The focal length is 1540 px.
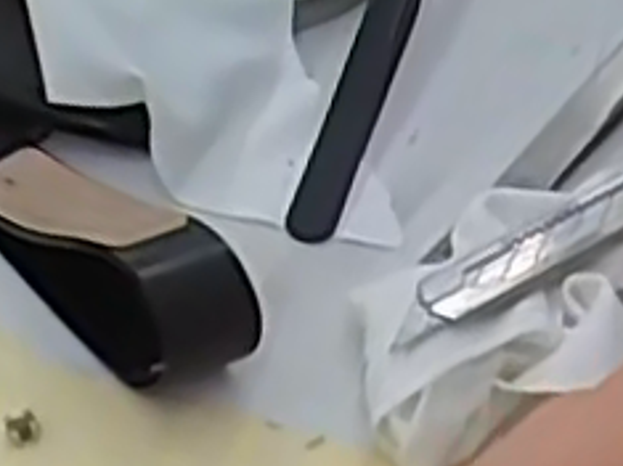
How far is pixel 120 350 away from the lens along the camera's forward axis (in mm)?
278

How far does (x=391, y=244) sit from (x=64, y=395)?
72 millimetres

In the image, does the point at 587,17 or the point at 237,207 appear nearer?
the point at 237,207

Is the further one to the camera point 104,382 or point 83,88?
point 83,88

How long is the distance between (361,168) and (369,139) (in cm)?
1.2

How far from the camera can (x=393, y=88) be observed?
344 millimetres

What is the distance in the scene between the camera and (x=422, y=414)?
25.7 centimetres

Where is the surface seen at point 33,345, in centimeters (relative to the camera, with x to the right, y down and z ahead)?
(-5.2, 2.1, 28.4)

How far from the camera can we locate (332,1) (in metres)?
0.354

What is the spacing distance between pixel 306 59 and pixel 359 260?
0.201 feet

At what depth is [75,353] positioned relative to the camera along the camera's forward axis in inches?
11.04

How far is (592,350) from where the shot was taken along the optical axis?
0.267m

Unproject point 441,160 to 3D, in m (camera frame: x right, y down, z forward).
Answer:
(0.027, -0.015, 0.324)

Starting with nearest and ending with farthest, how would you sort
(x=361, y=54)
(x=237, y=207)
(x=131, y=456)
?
(x=131, y=456), (x=237, y=207), (x=361, y=54)

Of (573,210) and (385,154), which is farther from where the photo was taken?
(385,154)

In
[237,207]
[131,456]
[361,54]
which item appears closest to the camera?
[131,456]

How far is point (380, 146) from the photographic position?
0.328 metres

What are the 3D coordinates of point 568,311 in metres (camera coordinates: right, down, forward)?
(0.045, 0.014, 0.275)

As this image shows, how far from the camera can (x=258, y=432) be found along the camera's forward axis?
0.888ft

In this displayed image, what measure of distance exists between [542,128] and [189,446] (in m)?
0.107

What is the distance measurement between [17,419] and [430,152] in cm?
10.8

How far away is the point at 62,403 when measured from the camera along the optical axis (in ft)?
0.897
